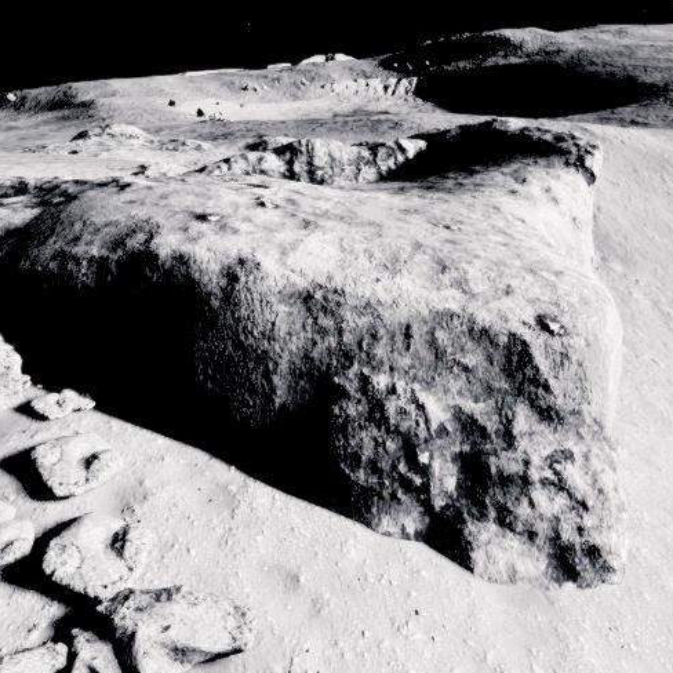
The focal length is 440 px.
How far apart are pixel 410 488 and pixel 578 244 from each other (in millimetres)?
12368

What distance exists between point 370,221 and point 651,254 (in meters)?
32.3

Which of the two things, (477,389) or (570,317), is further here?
(570,317)

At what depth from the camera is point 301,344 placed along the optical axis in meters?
6.36

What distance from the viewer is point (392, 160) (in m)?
21.4

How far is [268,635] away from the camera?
13.4ft

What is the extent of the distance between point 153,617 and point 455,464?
411 cm

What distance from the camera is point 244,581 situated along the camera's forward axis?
4527mm

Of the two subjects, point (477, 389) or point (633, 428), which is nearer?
point (477, 389)

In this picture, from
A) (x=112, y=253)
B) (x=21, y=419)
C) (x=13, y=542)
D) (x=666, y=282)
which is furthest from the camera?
(x=666, y=282)

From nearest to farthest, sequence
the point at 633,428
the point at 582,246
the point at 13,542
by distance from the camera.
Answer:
the point at 13,542 < the point at 633,428 < the point at 582,246

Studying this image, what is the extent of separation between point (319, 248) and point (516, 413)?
394cm

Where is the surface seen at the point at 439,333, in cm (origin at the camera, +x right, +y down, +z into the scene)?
(152, -3, 662)

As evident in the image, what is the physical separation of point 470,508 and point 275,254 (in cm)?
465

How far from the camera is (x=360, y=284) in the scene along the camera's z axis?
6.79m

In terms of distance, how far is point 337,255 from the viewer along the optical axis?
23.9 feet

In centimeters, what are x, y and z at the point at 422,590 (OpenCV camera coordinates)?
(102, 302, 501)

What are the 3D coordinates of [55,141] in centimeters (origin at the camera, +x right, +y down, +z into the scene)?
(-4136, -2846, 6687)

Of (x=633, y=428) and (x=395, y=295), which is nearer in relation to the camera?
(x=395, y=295)

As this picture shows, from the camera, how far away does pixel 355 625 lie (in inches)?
174

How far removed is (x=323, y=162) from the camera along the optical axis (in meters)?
20.2

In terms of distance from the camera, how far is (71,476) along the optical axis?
16.2 ft

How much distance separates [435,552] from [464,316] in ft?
11.1
